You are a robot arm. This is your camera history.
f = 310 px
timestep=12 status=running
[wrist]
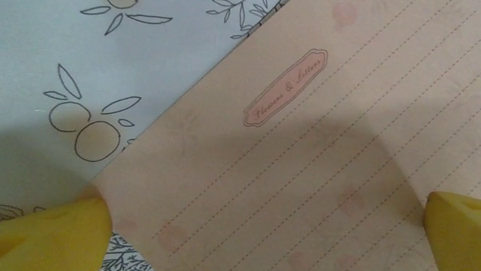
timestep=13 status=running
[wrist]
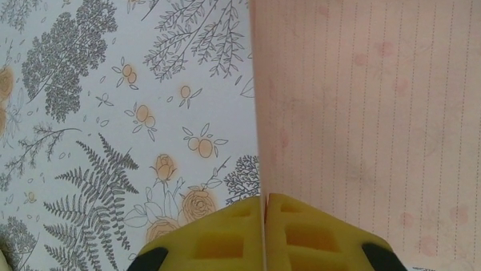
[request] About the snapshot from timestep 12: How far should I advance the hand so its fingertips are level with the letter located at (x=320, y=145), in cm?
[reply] 1.7 cm
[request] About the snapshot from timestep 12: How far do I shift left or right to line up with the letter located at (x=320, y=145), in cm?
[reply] 1.9 cm right
